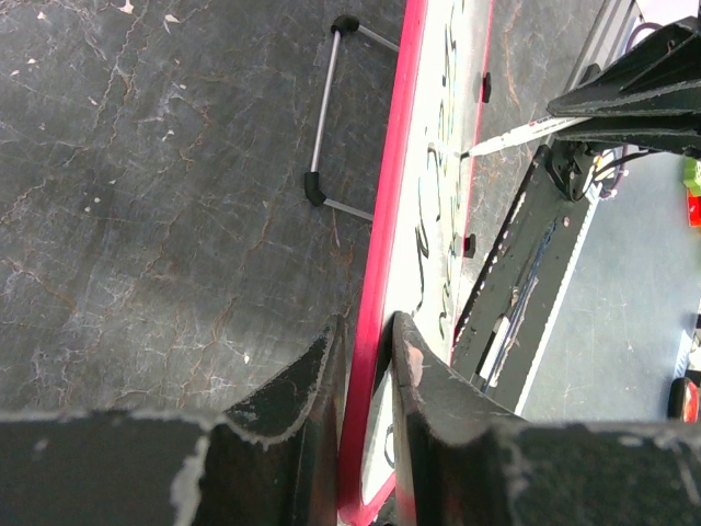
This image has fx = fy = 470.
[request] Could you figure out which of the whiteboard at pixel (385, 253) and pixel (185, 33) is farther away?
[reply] Pixel (185, 33)
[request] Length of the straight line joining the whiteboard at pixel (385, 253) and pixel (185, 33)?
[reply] About 25.9 cm
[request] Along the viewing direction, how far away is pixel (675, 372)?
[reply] About 73.5 cm
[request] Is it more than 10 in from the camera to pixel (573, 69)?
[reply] Yes
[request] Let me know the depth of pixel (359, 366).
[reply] About 11.8 cm
